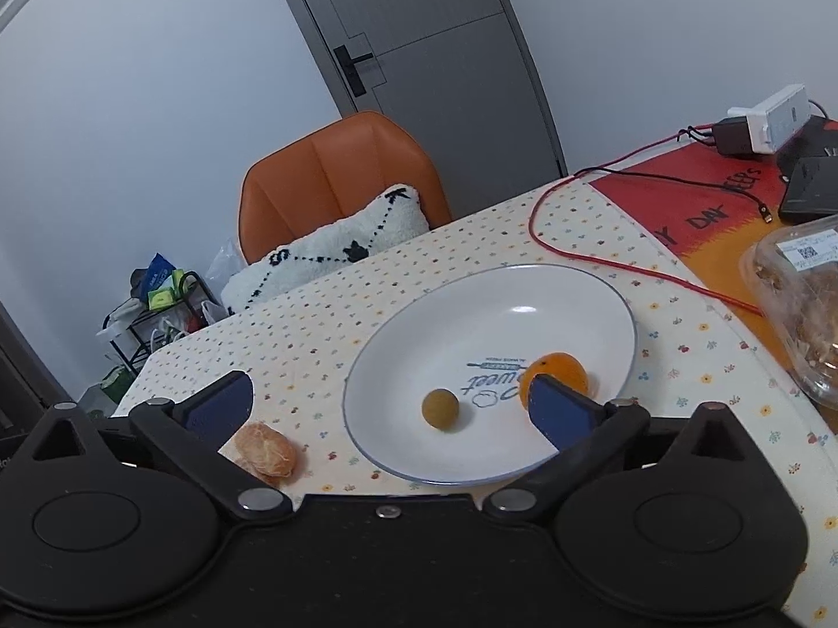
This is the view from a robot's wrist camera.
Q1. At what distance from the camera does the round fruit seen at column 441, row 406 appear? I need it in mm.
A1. 274 millimeters.

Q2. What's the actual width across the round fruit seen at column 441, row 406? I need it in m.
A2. 0.026 meters.

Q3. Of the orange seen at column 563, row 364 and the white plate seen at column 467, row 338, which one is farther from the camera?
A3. The white plate.

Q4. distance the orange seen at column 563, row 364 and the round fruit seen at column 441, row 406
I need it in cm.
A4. 8.5 centimeters.

